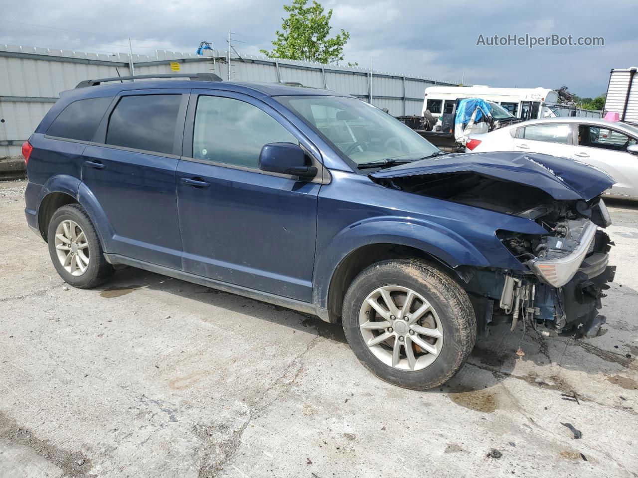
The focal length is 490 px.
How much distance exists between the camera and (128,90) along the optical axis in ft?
13.4

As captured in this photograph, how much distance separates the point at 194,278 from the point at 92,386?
105 cm

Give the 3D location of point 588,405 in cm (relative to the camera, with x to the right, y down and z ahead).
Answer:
(154, 95, 277)

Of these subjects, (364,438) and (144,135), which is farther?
(144,135)

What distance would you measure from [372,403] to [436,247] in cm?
97

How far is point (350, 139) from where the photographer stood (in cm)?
337

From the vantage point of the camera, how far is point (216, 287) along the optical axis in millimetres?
3662

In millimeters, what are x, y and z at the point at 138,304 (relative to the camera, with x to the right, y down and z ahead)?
(-1553, 569, 4191)

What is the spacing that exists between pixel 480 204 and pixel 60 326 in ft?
10.6

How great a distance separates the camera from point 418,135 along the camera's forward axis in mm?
4227

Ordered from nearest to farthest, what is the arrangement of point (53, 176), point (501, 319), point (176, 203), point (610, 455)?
1. point (610, 455)
2. point (501, 319)
3. point (176, 203)
4. point (53, 176)

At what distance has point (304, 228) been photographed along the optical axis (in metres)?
3.10

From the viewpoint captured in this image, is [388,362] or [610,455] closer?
[610,455]

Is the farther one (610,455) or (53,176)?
(53,176)

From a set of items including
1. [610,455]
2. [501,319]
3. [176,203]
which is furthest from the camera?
[176,203]

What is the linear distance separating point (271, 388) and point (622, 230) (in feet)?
19.9

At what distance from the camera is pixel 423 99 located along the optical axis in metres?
26.6

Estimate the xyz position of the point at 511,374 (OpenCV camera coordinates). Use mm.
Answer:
(1230, 864, 3105)

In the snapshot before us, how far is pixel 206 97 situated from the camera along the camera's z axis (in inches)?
141

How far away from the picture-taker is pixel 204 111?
355 cm

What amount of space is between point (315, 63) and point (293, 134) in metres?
16.8

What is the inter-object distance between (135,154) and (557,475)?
349 cm

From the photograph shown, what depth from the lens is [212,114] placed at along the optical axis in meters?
3.52
